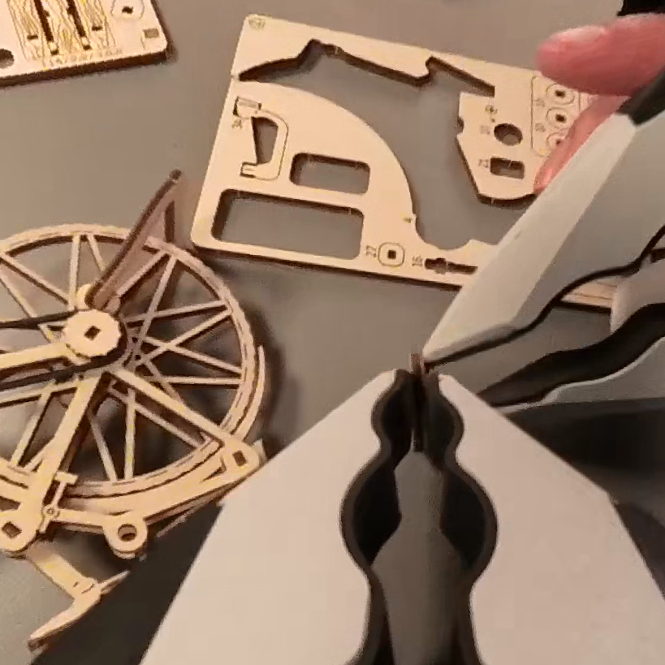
From where this photo was taken, how far away is the point at (119, 105)? Round it. 0.22 metres
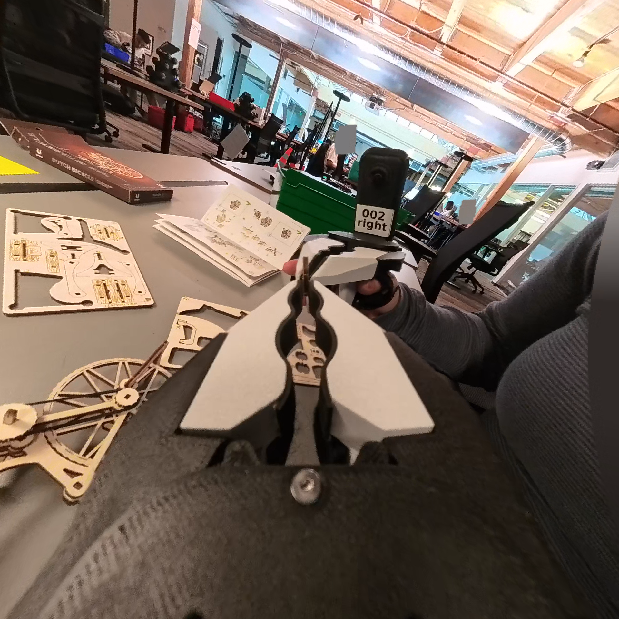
From where this photo was taken, how far away is the point at (410, 71)? Round it. 4.70 metres
